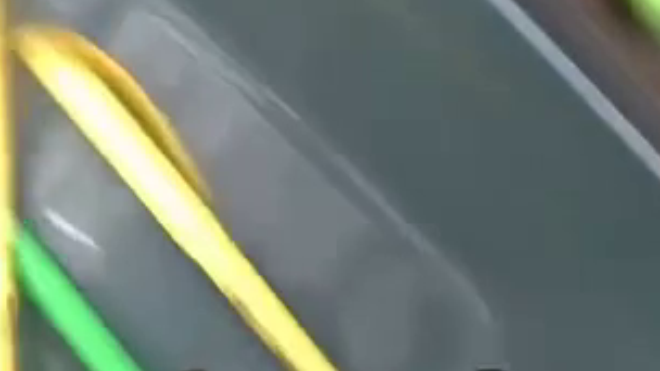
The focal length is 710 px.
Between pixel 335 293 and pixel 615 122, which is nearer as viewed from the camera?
pixel 615 122

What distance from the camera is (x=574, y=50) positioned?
20.5 centimetres

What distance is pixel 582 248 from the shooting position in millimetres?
146

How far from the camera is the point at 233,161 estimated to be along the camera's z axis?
0.582 feet

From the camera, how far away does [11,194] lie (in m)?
0.17

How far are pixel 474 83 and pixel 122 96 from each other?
0.08 m

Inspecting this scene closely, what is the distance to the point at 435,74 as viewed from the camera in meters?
0.14

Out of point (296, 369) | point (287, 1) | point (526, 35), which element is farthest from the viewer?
point (296, 369)

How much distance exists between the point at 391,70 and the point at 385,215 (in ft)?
0.17

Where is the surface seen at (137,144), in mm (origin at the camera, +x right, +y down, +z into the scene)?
(-45, -9, 162)

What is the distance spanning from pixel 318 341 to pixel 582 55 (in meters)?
0.11

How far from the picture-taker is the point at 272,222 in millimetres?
179

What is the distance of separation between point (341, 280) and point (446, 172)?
0.04 meters

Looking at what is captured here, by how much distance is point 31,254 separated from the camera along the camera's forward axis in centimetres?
16.4

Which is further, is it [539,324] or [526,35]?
[539,324]

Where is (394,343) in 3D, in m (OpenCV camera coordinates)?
(0.017, 0.042, 0.183)

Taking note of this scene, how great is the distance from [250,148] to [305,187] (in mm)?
17

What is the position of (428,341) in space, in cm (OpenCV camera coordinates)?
(2.6, 4.1, 18.5)

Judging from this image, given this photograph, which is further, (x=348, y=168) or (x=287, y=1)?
(x=348, y=168)

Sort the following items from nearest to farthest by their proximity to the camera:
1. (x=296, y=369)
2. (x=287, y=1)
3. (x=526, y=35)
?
(x=526, y=35) < (x=287, y=1) < (x=296, y=369)

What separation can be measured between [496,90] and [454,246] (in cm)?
6.1

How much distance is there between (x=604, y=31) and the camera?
0.21 meters

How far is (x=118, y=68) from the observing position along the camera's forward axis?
17.1 centimetres
